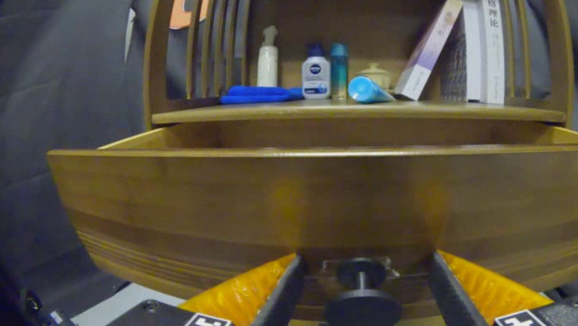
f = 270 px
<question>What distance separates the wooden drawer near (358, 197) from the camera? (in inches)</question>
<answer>5.1</answer>
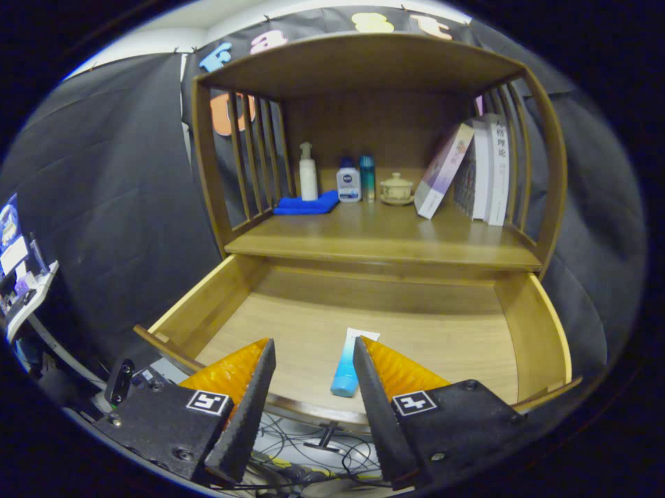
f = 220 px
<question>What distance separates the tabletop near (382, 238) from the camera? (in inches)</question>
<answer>13.7</answer>
